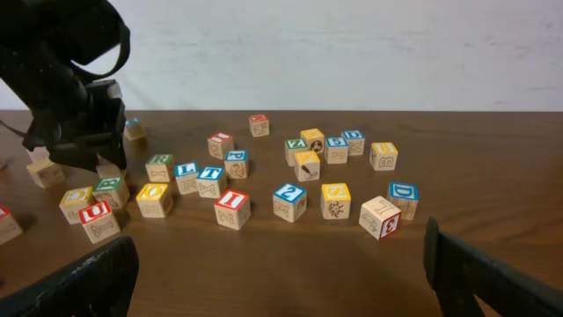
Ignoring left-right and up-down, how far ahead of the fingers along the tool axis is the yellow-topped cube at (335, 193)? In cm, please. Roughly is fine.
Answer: 21 centimetres
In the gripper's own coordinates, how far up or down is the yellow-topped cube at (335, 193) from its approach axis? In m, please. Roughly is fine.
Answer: Down 0.10 metres
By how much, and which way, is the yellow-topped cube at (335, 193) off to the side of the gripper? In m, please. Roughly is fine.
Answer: Right 0.06 metres
